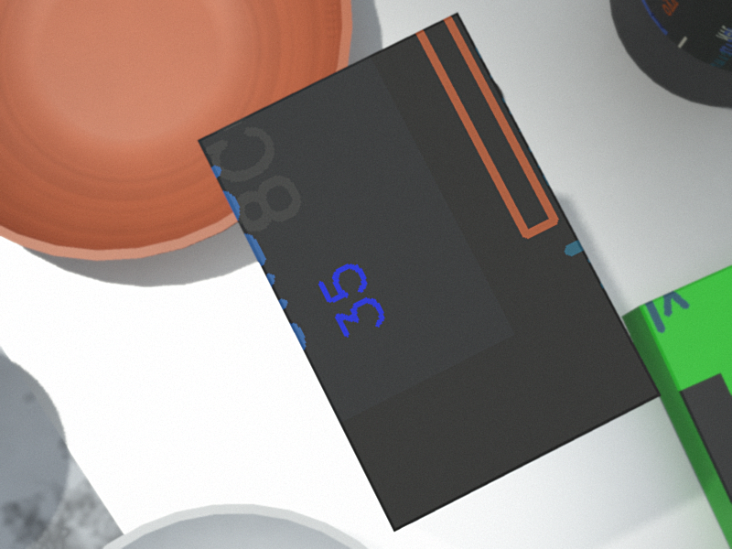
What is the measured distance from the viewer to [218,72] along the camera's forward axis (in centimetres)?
47.5

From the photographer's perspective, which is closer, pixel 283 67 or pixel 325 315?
pixel 325 315

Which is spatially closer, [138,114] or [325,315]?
[325,315]

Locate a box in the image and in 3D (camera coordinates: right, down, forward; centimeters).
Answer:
(427, 271), at (1.3, -0.1, 31.0)

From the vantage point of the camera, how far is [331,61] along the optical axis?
45.0 cm

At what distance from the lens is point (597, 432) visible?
1.522 ft

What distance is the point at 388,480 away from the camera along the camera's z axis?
304mm

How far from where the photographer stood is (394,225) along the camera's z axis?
1.021 feet

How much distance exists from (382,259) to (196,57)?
0.19m

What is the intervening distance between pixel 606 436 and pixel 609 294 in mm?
45

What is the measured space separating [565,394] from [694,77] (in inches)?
7.13

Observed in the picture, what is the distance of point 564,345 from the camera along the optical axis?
30.8 cm

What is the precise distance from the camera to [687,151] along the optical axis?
476 mm

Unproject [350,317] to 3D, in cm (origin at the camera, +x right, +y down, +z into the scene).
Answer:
(-0.3, 0.9, 30.9)

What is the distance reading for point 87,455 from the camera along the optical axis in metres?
0.46

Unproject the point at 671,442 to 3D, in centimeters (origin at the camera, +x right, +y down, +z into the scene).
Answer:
(9.6, 5.3, 46.3)

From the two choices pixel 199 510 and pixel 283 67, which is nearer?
pixel 199 510
